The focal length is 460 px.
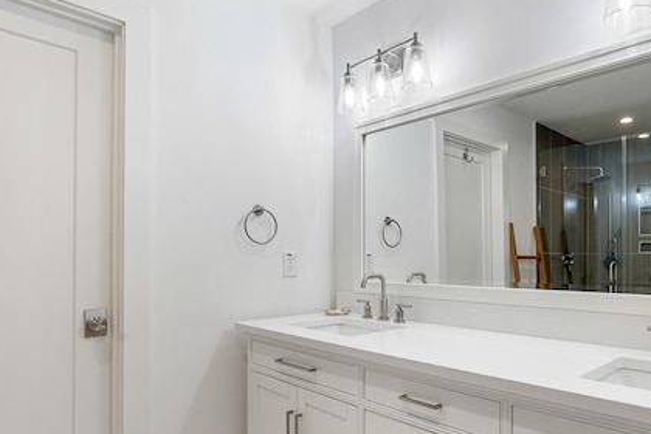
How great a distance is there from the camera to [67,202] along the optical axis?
73.2 inches

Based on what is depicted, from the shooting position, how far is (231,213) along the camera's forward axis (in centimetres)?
216

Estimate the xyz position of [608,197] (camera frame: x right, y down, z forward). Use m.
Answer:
(0.92, -0.07, 1.41)

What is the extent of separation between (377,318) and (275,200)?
751 mm

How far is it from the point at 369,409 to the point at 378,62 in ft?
4.93

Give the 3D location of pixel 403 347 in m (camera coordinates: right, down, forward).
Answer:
(0.25, 0.41, 1.40)

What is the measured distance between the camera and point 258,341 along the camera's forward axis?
1971 millimetres

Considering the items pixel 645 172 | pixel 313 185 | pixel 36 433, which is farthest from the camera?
pixel 313 185

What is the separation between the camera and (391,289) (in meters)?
2.15

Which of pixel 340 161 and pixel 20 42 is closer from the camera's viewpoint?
pixel 20 42

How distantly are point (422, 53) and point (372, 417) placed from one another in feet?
4.75

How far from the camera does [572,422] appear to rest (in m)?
0.91

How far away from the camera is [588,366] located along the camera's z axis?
109 cm

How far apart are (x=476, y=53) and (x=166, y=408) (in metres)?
1.89

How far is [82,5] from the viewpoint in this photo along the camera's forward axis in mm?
1872

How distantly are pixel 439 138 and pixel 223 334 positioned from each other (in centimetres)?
128

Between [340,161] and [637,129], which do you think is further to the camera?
[340,161]

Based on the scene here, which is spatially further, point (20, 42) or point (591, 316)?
point (20, 42)

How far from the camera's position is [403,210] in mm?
2196

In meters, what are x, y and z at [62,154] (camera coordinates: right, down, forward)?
(-0.94, -0.22, 1.87)

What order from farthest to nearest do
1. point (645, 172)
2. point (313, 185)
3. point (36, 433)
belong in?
point (313, 185), point (36, 433), point (645, 172)

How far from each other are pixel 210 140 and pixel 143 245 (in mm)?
540

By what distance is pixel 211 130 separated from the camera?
2.14 m
